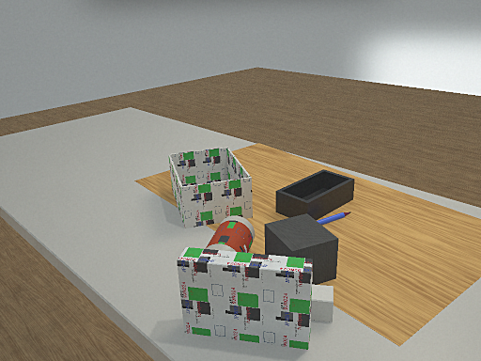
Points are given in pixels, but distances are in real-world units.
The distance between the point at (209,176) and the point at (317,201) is 9.9 inches.
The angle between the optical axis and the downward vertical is 67 degrees.
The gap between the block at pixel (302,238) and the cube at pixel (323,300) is 1.1 inches.
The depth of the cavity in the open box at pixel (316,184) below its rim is 1.4 inches.
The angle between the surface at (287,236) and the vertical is 90 degrees.
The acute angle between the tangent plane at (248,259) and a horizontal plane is 0 degrees.
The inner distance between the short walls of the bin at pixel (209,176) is 6.3 inches.
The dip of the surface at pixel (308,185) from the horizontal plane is 90 degrees.
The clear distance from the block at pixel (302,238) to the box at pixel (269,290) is 2.7 inches.
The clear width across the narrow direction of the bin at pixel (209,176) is 4.4 inches.
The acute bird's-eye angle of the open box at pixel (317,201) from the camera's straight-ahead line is 48 degrees.
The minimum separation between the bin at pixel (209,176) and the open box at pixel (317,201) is 1.8 inches.
